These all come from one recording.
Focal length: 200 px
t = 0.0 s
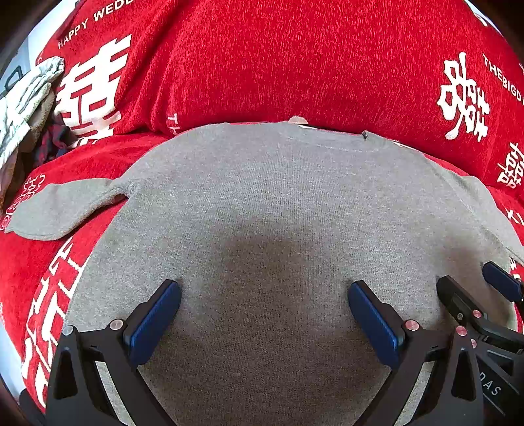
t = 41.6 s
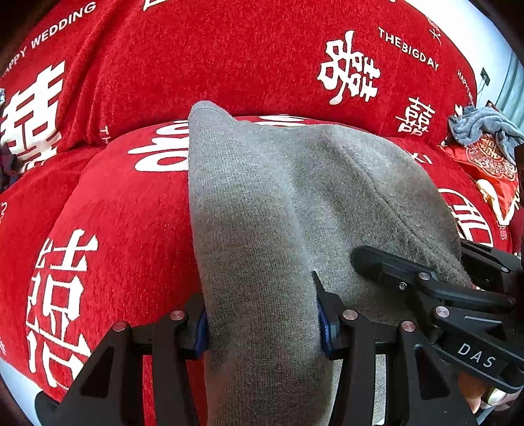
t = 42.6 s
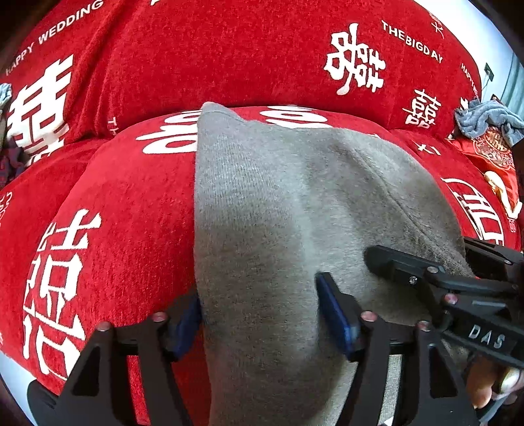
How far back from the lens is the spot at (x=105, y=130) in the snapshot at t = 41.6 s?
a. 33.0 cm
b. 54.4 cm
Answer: a. 33.0 cm
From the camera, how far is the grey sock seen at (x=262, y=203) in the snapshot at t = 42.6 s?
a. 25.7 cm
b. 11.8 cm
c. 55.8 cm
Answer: b. 11.8 cm
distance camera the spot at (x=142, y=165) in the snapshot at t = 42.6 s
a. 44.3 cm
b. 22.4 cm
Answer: b. 22.4 cm
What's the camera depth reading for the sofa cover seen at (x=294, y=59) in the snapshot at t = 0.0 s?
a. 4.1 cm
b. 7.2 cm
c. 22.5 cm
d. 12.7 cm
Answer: c. 22.5 cm
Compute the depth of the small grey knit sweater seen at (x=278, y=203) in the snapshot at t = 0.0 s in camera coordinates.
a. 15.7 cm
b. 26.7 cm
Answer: a. 15.7 cm
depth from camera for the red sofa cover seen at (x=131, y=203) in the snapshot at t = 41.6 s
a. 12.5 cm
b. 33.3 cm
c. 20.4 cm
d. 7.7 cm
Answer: c. 20.4 cm
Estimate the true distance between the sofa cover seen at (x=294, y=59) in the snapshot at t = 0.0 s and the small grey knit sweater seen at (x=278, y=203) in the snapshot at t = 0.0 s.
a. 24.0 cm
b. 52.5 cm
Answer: a. 24.0 cm
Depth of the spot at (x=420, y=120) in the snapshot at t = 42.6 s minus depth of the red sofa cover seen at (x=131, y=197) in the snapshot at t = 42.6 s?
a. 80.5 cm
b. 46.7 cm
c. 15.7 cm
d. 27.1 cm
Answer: d. 27.1 cm
